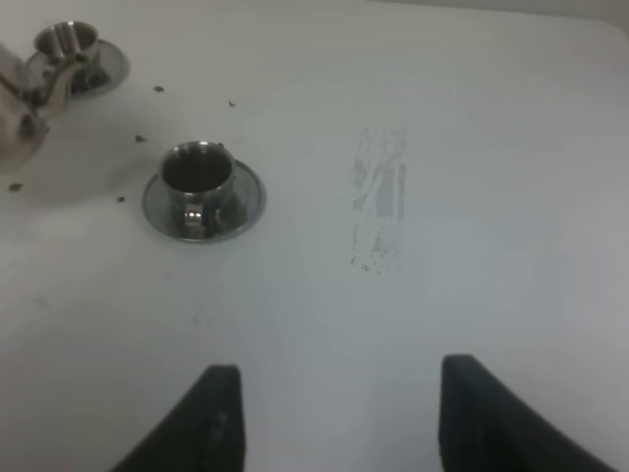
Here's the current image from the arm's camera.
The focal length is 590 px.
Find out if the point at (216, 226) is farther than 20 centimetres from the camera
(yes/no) yes
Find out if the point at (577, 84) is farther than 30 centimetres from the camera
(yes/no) yes
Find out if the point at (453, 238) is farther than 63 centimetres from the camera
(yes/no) no
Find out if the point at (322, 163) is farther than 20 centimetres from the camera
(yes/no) yes
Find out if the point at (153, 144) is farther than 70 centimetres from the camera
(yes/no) no
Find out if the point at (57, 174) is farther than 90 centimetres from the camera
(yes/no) no
